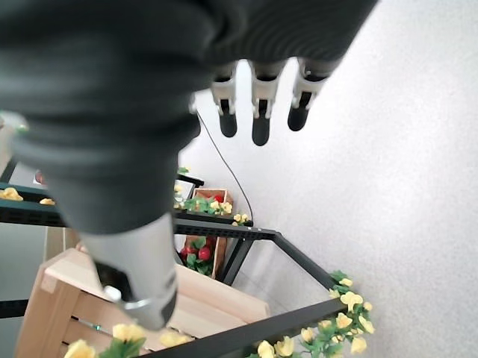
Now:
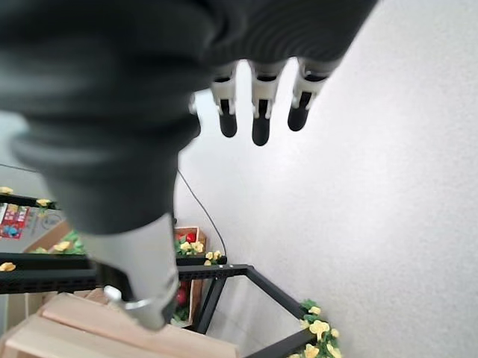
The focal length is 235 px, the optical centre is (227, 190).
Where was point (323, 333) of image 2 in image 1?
[355, 304]
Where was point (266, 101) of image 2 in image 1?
on the gripper
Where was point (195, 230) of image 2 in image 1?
[223, 192]
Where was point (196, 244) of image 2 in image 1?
[225, 204]
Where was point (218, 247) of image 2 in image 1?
[245, 211]
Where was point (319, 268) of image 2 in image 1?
[355, 241]
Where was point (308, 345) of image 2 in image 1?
[340, 314]
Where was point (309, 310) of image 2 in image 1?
[340, 281]
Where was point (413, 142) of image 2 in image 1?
out of view
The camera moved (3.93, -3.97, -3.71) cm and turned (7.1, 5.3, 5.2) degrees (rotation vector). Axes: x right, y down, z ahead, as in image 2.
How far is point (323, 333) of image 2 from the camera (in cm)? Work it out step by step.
Match in image 1: (355, 304)
Lens distortion: small
Corrected for the turn = (355, 304) rotated by (-7.1, -5.3, -5.2) degrees = (347, 324)
Shift in x = 347 - 323 = 24 px
Pixels from centre = 347 - 227 = 120 px
Depth = (focal length × move right - pixels from centre × move ahead) / shift = (235 × 3.93 - 120 × (-3.71)) / 24 = (923.55 - (-445.2)) / 24 = 1368.75 / 24 = 57.0 cm
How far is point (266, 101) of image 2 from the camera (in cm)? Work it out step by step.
Match in image 1: it moves with the camera, so can't triangulate
Estimated depth ≈ 15.4 cm
